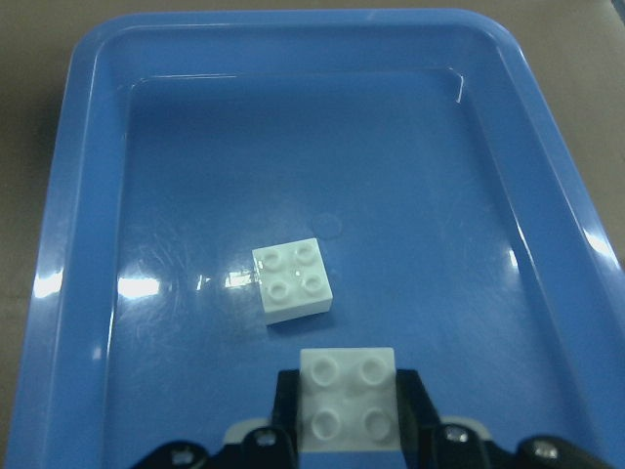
**Question:** Determine the physical width of the block near [291, 276].
**Answer:** 3.1 centimeters

**Question:** Report the point-to-point distance between the tray near [392, 136] and the block near [291, 276].
**Answer:** 12.0 centimeters

**Question:** Is the block near [291, 276] or is the tray the farther one from the camera?
**Answer:** the tray

